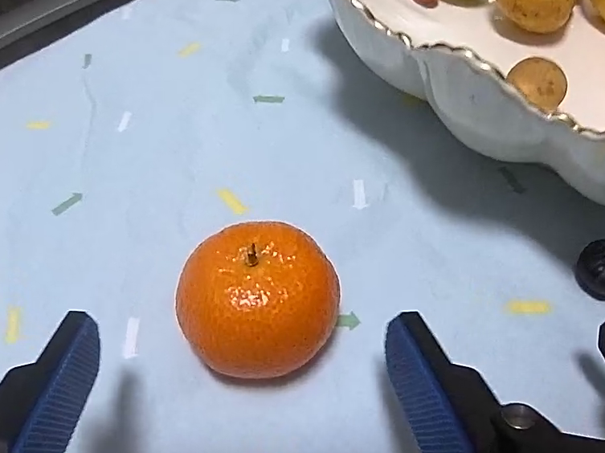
- grip width for the loose mandarin at (x=259, y=297): 4.6 cm.
- the bench at (x=6, y=206)/the loose mandarin at (x=259, y=297) farther from lens: The bench.
